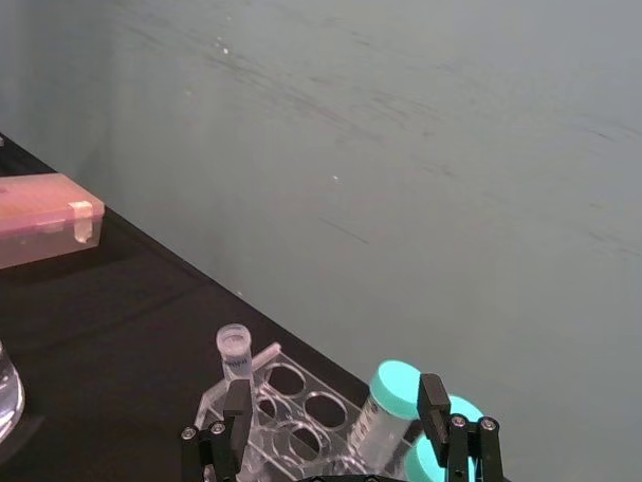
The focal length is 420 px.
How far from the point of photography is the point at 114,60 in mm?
976

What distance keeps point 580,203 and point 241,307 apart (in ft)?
1.60

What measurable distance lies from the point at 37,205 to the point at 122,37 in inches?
28.27

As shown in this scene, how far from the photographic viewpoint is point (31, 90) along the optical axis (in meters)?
1.18

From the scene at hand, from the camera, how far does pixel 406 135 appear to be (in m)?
0.69

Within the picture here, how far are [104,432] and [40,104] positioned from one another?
1.22 m

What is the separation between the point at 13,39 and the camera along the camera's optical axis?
1157mm

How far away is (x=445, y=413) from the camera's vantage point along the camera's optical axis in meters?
0.14

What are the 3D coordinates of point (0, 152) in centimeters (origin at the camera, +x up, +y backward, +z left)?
(12.5, -57.8, 45.2)

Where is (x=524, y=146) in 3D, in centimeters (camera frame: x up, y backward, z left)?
(13.7, -60.5, -29.4)

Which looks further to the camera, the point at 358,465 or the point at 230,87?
the point at 230,87

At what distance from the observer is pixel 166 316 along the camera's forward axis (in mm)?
407

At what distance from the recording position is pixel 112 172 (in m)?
1.08

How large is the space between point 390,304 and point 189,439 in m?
0.68

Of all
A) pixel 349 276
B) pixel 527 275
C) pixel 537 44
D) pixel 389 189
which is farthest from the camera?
pixel 349 276

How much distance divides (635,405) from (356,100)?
63.9cm

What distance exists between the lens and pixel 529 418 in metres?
0.70

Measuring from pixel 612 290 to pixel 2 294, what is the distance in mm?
736

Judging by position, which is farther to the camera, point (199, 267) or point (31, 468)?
point (199, 267)

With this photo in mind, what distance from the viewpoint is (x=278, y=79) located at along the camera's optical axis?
0.78m

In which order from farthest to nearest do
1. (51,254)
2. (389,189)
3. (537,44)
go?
(389,189)
(537,44)
(51,254)

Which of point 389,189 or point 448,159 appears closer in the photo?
point 448,159

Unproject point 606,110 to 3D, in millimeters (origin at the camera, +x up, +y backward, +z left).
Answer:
(172, -547, -375)
